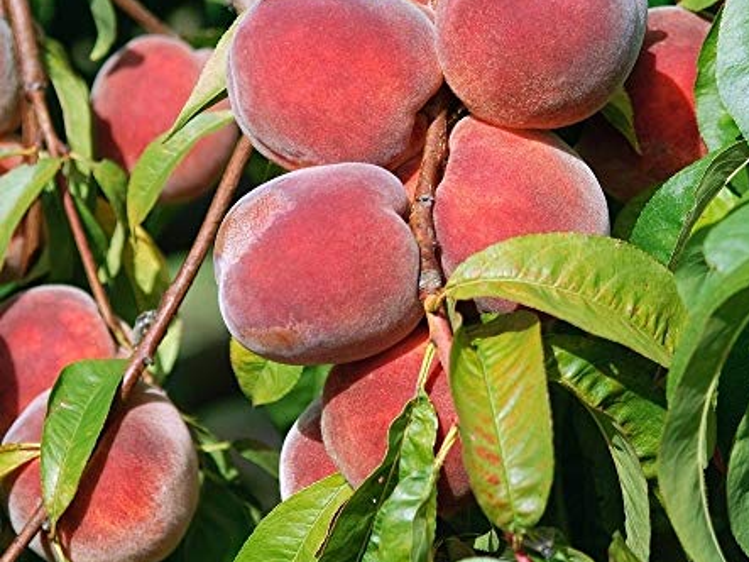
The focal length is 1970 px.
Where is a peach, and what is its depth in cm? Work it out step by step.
Location: (333, 73)
Edges: (229, 68), (442, 78)
Apparent size = sqrt((442 - 229)^2 + (78 - 68)^2) = 213 px
Physical size: about 6.5 cm
Depth = focal length * physical size / apparent size = 1970 * 6.5 / 213 = 60.1 cm
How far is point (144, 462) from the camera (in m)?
0.70
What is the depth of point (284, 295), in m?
0.57
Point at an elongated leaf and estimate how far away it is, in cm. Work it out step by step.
Location: (582, 286)
Edges: (469, 258), (685, 315)
Apparent size = sqrt((685 - 469)^2 + (315 - 258)^2) = 223 px
Physical size: about 6.3 cm
Depth = focal length * physical size / apparent size = 1970 * 6.3 / 223 = 55.7 cm
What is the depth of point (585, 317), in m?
0.54
